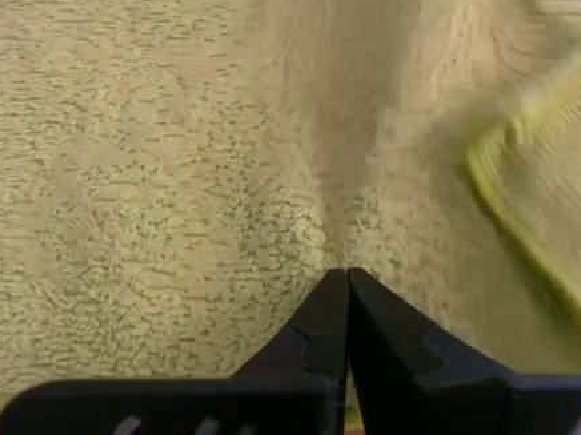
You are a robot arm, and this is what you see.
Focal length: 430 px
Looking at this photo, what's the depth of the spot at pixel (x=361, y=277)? 9.9 centimetres from the camera.
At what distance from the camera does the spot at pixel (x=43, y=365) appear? Somewhere near 11.1 centimetres.
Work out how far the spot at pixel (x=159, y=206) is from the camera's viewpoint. Approximately 12.7 centimetres.
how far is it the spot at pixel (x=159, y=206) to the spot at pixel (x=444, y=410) Close to 9.9 centimetres.
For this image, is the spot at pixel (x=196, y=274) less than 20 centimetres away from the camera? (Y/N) Y
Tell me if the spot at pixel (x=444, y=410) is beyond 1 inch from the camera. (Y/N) Y
